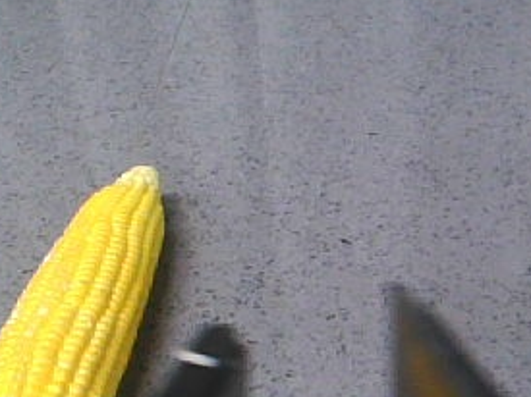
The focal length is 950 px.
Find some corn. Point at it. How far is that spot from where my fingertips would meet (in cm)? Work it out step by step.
Where the fingertips would meet: at (329, 392), depth ≈ 11.7 cm
Corn: at (43, 394), depth ≈ 34.0 cm
Forward = object depth − fingertip depth = 34.0 − 11.7 = 22.3 cm
Right of the fingertips ≈ -9.6 cm
Down from the fingertips ≈ 6.1 cm
Straight-line distance = √(forward² + right² + down²) = √(22.3² + (-9.6)² + 6.1²) = 25.0 cm
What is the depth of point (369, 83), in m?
0.59
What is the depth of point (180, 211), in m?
0.49
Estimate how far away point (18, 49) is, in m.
0.65
